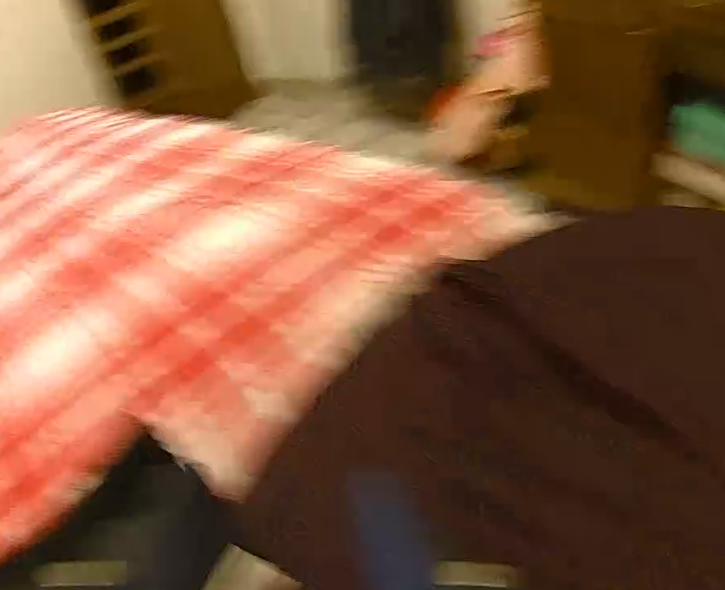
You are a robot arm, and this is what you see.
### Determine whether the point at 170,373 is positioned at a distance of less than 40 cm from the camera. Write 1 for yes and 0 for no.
1

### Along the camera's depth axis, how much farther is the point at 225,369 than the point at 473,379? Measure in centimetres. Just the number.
4.8

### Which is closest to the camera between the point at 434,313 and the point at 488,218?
point at 434,313

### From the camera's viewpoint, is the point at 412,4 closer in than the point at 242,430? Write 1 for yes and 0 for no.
0

